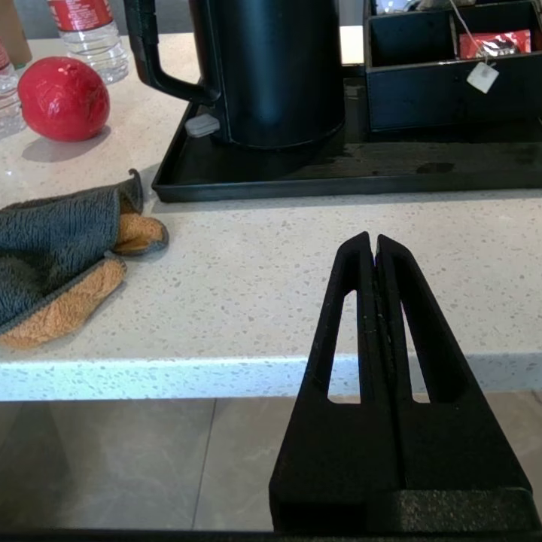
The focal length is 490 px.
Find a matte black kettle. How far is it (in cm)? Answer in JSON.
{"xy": [268, 89], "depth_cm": 41.1}
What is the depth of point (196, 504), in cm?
109.1
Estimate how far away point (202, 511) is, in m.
1.080
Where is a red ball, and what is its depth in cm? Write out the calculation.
Location: (64, 96)
Edge pixels: (63, 57), (63, 141)
Span in the image = 141 - 57 = 84 px
Physical span: about 7.7 cm
Depth = focal length * physical span / span in the image = 490 * 7.7 / 84 = 44.9 cm
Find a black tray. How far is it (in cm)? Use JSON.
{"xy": [516, 153], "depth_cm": 42.0}
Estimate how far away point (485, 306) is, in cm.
31.2
